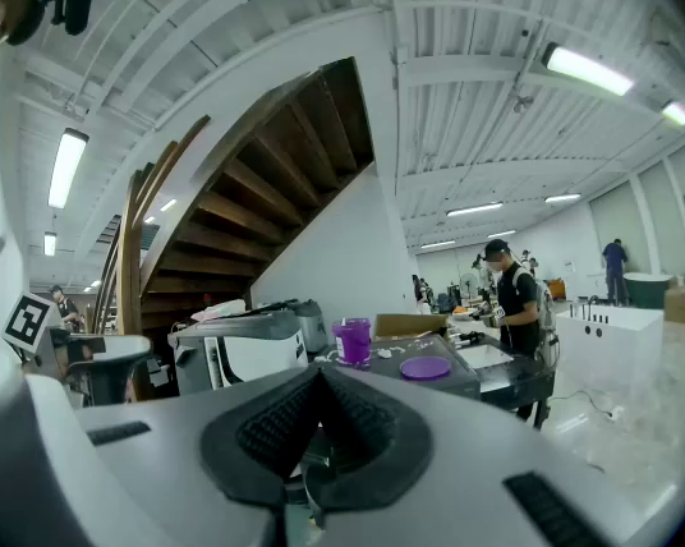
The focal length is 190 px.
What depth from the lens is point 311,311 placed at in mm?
1581

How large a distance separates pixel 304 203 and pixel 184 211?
1197mm

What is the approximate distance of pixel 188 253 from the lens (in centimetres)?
126.0

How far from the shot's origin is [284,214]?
168.7 centimetres

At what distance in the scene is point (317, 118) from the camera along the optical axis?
3.849 feet

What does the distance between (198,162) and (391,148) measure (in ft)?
5.340

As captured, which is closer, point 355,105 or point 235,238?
point 355,105

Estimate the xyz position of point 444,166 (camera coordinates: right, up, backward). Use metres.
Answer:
(1.466, 1.492, -2.397)

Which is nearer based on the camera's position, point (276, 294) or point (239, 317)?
point (239, 317)

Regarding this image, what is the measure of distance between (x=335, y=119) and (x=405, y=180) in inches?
66.11

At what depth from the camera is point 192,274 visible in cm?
147.3

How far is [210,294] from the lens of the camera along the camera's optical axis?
1.726 meters

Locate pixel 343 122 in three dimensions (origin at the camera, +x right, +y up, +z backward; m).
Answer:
(0.034, 1.309, -1.415)

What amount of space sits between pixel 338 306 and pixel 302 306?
53.2 centimetres

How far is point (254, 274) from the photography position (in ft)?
6.921

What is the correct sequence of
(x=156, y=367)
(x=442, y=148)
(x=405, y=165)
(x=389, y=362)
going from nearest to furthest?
(x=389, y=362) < (x=156, y=367) < (x=442, y=148) < (x=405, y=165)

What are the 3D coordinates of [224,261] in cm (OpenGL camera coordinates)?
(-113.7, 11.7, -164.9)

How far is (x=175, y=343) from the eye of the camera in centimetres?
74.0

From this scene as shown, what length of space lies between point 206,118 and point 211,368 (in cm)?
151.1

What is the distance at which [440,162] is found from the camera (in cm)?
229.4

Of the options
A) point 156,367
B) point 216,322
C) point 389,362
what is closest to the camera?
point 389,362

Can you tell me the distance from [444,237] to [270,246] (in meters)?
4.060

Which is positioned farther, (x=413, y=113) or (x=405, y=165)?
(x=405, y=165)
